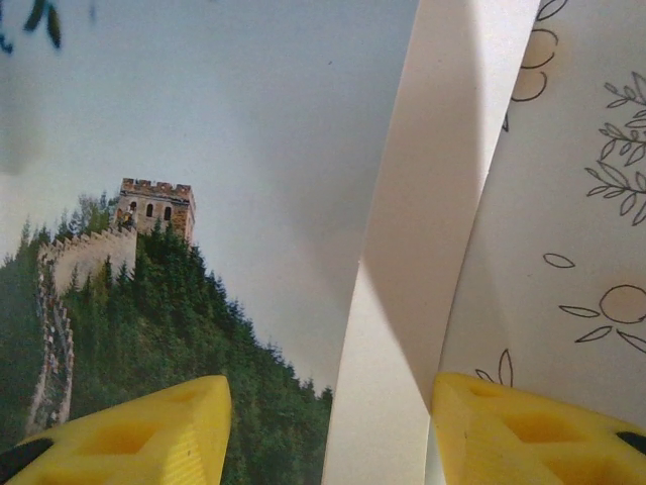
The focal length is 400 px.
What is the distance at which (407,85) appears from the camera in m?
0.101

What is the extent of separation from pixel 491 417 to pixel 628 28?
0.083 meters

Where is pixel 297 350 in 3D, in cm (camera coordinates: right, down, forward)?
(-0.8, 3.1, 11.5)

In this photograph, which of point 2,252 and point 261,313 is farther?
point 2,252

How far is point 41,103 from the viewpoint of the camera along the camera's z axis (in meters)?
0.184

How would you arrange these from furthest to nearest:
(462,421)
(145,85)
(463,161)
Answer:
1. (145,85)
2. (463,161)
3. (462,421)

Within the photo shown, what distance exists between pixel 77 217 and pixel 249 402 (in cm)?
11.3

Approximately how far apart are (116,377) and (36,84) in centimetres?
14.4

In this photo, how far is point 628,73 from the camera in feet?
0.263

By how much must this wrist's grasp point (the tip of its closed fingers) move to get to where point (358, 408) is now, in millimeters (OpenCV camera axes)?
(8, 9, 12)

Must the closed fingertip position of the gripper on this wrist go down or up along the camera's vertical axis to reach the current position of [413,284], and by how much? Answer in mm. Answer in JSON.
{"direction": "up", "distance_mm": 25}

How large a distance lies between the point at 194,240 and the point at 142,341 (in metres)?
0.045

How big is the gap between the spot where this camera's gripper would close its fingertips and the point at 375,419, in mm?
19

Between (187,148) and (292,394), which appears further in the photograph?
(187,148)

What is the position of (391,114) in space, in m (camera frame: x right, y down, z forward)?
(0.017, -0.034, 0.105)

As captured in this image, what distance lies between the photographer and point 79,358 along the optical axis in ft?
0.539

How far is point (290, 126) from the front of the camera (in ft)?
0.391

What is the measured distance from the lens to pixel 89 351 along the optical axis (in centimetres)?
16.1

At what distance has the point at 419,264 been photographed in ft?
0.324

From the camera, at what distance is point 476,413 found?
0.070 m

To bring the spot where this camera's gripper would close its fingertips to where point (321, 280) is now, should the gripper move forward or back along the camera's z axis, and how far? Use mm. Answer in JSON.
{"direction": "forward", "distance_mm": 19}

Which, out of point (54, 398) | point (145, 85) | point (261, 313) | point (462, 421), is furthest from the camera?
point (54, 398)

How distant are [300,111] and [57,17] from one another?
14.6cm

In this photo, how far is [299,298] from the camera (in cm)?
11.6

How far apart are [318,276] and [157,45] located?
10.9 centimetres

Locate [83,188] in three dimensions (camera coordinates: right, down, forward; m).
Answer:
(-0.104, -0.023, 0.167)

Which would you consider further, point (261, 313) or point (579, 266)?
point (261, 313)
